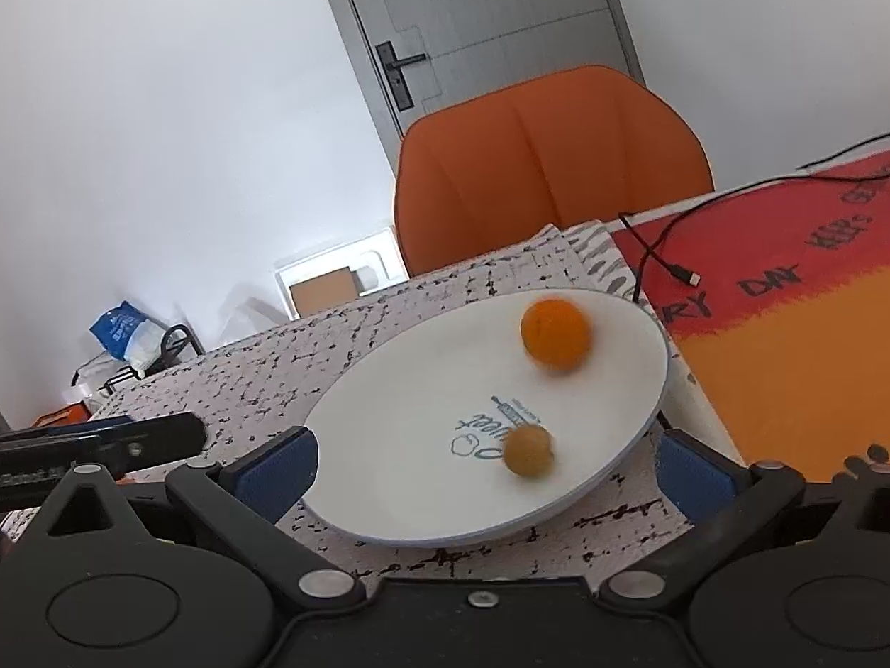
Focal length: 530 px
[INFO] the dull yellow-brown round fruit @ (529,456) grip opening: 0.023 m
